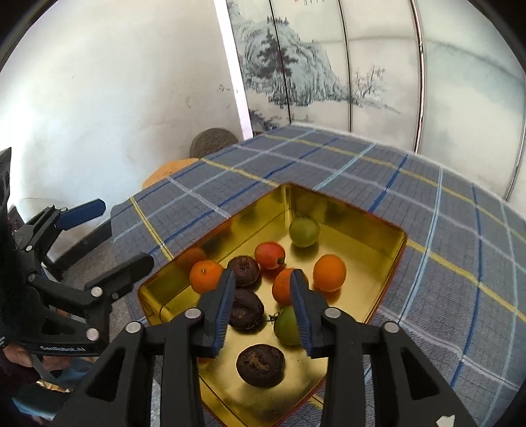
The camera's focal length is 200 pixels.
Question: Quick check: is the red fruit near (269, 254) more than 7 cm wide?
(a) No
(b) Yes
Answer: (a)

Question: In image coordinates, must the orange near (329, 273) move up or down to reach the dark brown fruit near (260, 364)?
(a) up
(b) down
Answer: (b)

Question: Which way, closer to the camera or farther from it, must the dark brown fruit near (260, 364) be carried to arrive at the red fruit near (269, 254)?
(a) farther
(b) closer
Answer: (a)

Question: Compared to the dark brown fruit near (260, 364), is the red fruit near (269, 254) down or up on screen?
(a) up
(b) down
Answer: (a)

